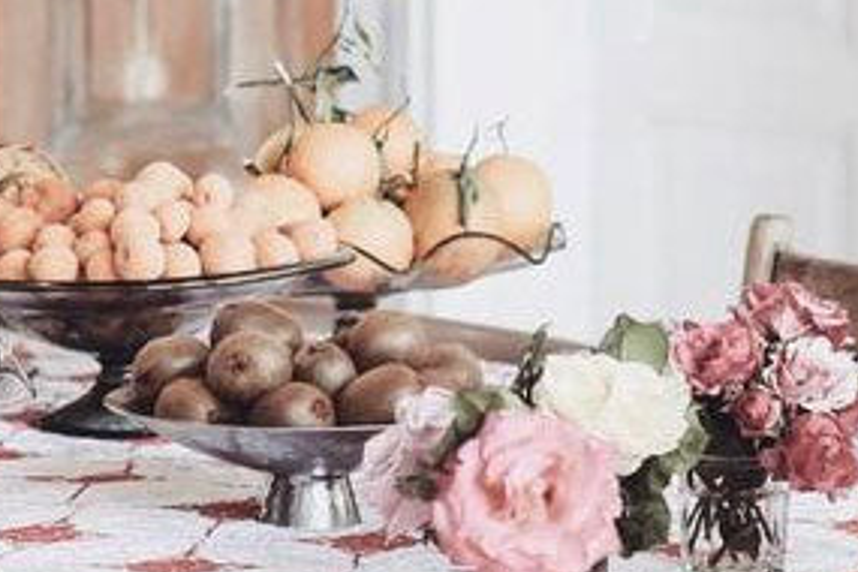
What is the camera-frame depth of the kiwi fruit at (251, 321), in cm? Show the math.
Opposite edges: (211, 324), (302, 329)
Real size across the line of sight ≈ 6.4 cm
Apparent size = √((302 - 211)² + (329 - 324)²) = 91 px
Focal length ≈ 3960 px
Depth = focal length × real size / apparent size = 3960 × 6.4 / 91 = 278.5 cm
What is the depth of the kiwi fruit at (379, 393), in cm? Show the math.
Opposite edges: (338, 393), (416, 393)
Real size across the line of sight ≈ 5.1 cm
Apparent size = 416 - 338 = 78 px
Depth = focal length × real size / apparent size = 3960 × 5.1 / 78 = 258.9 cm
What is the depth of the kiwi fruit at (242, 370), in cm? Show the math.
Opposite edges: (203, 370), (293, 370)
Real size across the line of sight ≈ 6.0 cm
Apparent size = 293 - 203 = 90 px
Depth = focal length × real size / apparent size = 3960 × 6.0 / 90 = 264.0 cm
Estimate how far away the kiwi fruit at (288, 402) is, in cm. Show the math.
Opposite edges: (251, 410), (335, 410)
Real size across the line of sight ≈ 5.6 cm
Apparent size = 335 - 251 = 84 px
Depth = focal length × real size / apparent size = 3960 × 5.6 / 84 = 264.0 cm
